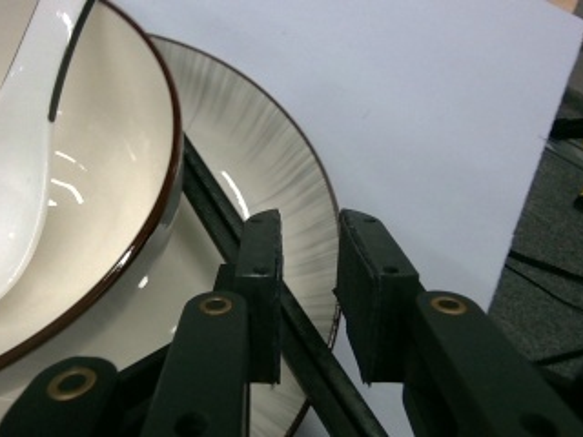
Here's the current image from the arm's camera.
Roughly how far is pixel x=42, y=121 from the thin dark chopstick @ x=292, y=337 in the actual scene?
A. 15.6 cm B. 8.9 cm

B. 8.9 cm

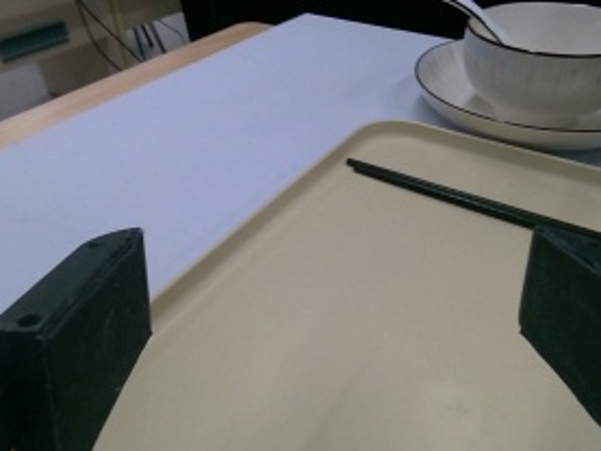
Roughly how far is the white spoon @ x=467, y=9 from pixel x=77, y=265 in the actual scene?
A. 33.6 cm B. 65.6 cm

A. 33.6 cm

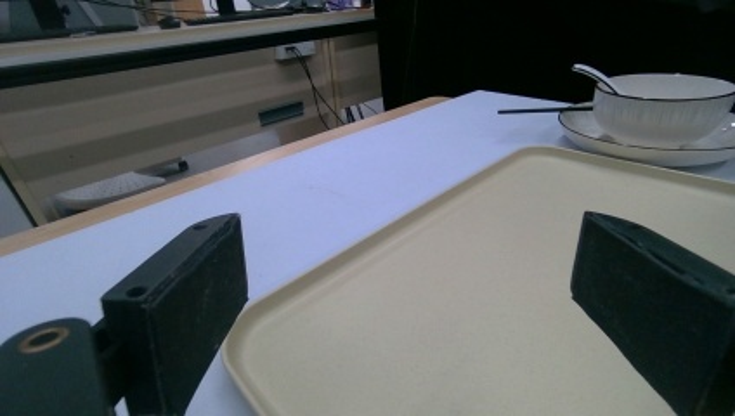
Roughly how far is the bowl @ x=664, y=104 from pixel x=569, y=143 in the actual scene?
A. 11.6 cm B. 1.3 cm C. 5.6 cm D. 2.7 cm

A. 11.6 cm

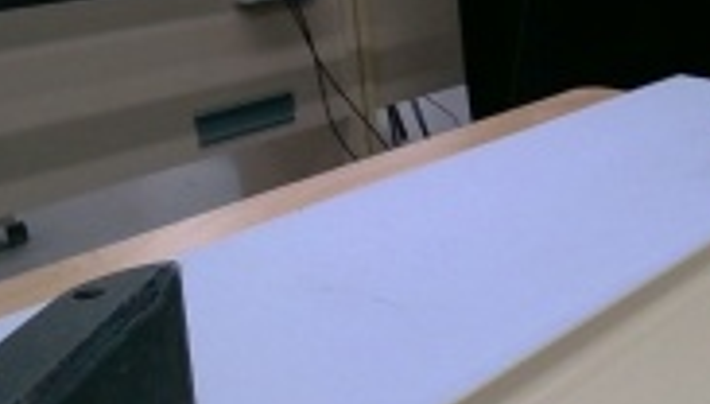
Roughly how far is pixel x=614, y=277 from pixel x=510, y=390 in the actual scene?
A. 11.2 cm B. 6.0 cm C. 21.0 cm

A. 11.2 cm

